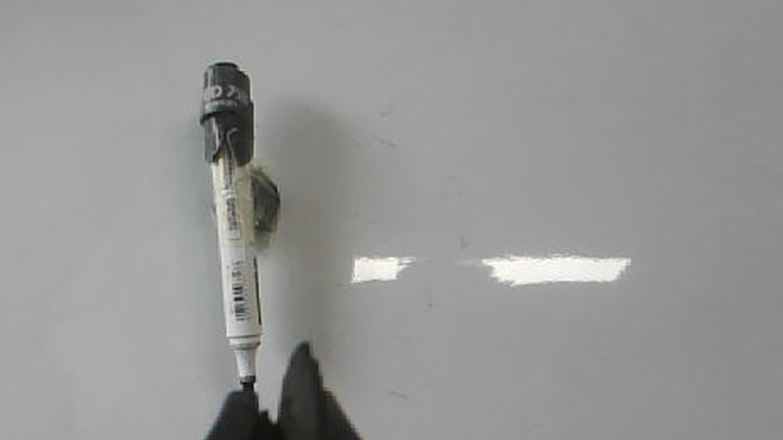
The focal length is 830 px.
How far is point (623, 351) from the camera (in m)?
0.353
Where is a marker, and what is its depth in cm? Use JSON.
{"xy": [239, 288], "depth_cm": 26.6}
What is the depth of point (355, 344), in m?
0.358
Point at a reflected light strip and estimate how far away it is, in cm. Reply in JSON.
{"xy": [516, 271], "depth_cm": 35.8}
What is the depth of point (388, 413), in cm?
35.4
